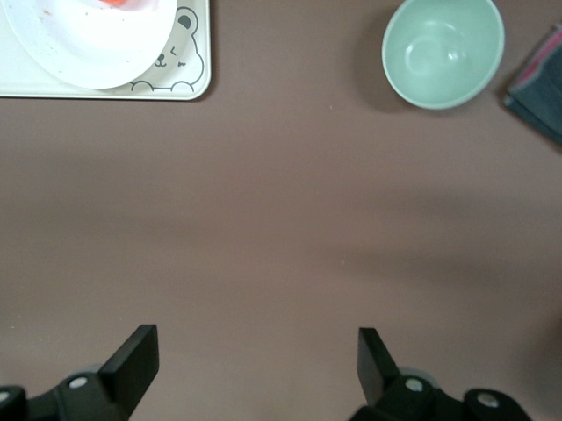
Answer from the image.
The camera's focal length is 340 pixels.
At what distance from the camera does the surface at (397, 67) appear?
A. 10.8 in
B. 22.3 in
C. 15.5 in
C
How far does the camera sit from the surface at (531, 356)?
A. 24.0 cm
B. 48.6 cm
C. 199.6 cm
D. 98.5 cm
B
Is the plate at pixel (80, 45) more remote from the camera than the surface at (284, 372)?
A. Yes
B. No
B
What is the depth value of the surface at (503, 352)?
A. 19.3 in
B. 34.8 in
A
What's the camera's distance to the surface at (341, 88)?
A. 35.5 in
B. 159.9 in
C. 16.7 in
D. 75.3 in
C
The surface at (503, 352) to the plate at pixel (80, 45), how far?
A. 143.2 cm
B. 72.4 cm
B
